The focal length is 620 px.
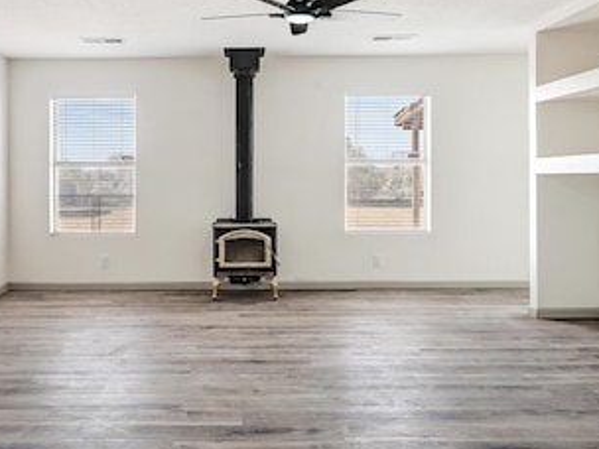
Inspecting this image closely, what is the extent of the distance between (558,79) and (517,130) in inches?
60.7

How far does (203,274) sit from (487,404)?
389cm

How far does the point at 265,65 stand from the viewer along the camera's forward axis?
258 inches

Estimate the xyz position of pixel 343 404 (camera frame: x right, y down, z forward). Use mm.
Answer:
(216, 937, 3342)

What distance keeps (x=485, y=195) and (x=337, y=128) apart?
1.74 metres

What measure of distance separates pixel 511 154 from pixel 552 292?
1.89m

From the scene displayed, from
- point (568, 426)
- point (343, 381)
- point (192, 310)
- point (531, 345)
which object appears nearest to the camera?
point (568, 426)

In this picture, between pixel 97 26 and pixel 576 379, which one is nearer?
pixel 576 379

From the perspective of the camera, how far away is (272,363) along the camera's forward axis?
4068 mm

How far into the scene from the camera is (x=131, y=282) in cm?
659

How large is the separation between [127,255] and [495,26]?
168 inches

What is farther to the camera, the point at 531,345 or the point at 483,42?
the point at 483,42

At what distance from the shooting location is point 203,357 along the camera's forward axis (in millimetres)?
4163

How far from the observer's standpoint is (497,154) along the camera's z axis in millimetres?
6874

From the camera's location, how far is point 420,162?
6.89 m

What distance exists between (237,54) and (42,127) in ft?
7.49

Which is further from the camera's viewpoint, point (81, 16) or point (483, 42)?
point (483, 42)

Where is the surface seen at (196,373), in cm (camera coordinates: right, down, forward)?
(-65, 91, 381)

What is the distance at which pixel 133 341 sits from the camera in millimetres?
4515

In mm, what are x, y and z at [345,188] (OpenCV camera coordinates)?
(475, -407, 6774)

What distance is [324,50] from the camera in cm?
630

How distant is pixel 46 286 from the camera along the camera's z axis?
6.51 metres

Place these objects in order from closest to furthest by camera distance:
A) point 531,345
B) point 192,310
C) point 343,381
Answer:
point 343,381, point 531,345, point 192,310
